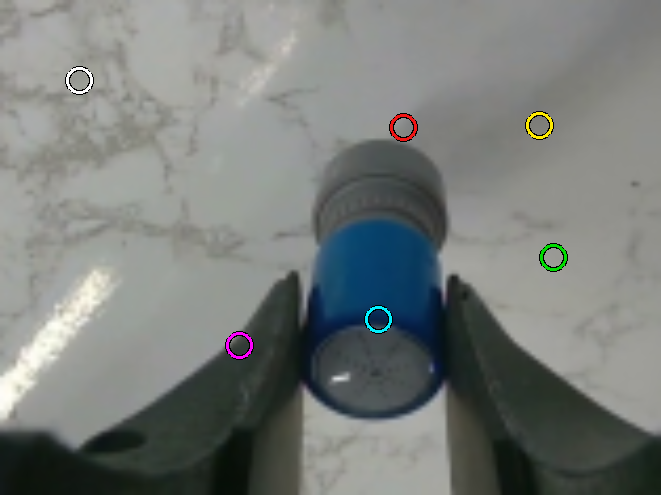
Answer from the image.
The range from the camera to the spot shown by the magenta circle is 11.2 centimeters.
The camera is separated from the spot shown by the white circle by 21.3 centimeters.
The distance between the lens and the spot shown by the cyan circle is 12.6 centimeters.
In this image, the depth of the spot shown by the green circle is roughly 23.3 centimeters.
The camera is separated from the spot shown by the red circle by 21.3 centimeters.
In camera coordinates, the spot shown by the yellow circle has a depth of 20.9 centimeters.
